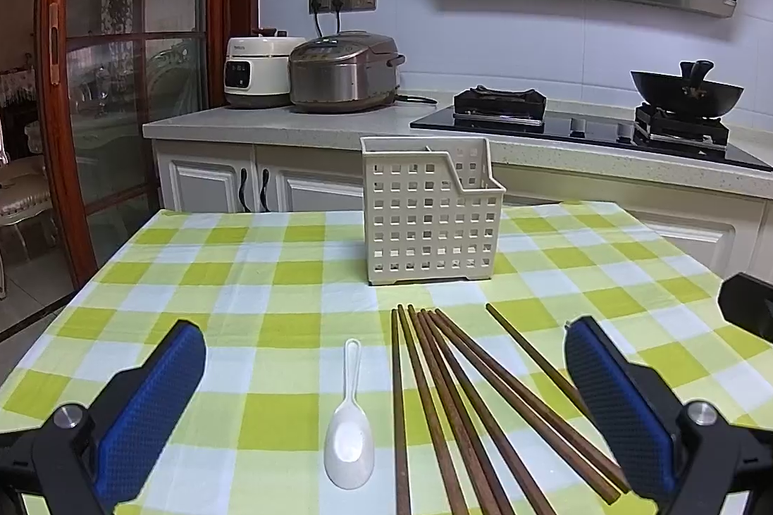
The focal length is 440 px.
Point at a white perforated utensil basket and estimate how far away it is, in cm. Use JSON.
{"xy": [432, 194], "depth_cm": 43.7}
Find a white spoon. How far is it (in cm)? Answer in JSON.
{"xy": [350, 451], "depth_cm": 23.9}
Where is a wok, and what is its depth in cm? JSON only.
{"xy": [687, 95], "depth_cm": 76.2}
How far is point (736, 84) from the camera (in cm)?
99.4
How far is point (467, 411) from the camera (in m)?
0.290
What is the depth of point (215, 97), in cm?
151.7
